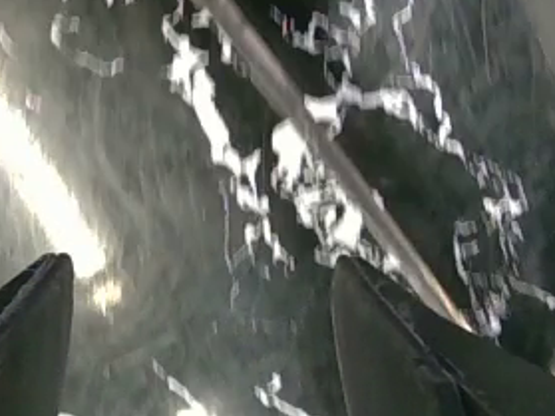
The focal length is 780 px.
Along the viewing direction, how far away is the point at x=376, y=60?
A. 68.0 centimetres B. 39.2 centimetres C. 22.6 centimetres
C.
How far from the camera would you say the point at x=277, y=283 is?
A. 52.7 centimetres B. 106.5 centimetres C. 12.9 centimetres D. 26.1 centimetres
D.
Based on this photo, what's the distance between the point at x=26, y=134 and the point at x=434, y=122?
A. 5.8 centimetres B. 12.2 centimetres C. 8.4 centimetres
B.
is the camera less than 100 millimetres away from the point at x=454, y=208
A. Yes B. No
B.
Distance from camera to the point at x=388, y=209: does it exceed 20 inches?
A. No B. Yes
A.
